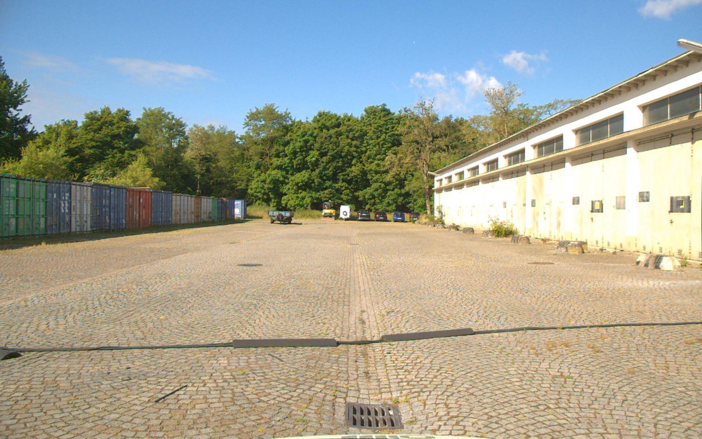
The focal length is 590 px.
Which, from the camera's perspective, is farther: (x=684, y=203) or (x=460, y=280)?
(x=684, y=203)

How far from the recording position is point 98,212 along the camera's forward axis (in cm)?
3257

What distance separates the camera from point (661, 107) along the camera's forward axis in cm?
1899

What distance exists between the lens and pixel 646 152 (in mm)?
19819

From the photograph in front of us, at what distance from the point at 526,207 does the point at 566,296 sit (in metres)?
23.4

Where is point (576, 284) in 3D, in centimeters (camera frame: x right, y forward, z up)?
(433, 1164, -129)

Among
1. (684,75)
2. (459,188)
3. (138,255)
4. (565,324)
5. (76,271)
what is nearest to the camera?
(565,324)

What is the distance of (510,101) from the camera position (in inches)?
2833

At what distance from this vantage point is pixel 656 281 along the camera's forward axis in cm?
1186

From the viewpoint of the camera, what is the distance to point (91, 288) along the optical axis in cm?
1162

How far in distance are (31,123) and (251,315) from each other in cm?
5701

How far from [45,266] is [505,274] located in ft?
38.7

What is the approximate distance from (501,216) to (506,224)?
6.10 m

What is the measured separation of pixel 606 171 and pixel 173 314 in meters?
19.1

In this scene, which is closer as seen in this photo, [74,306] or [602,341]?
[602,341]

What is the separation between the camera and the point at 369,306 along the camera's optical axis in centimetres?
992

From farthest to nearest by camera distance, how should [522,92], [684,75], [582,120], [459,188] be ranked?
[522,92]
[459,188]
[582,120]
[684,75]

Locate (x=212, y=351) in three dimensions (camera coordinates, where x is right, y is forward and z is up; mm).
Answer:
(-1585, 6486, -1418)

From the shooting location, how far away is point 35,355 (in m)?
6.07

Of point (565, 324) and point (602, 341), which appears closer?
point (602, 341)

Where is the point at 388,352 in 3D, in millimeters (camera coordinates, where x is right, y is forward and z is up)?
(373, 6957, -1532)

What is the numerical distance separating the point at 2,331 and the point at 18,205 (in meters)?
19.6

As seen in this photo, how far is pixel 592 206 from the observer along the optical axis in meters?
24.3
